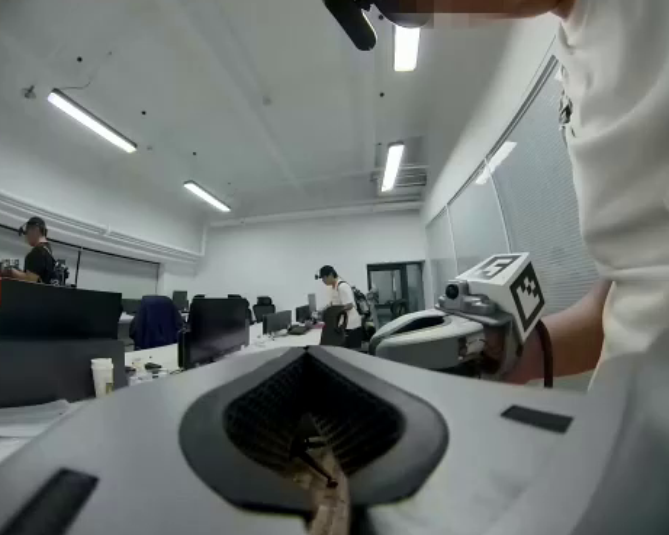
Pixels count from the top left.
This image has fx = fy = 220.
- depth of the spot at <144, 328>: 1.45 meters.
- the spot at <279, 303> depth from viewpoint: 4.43 meters.
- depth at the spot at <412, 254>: 4.38 meters.
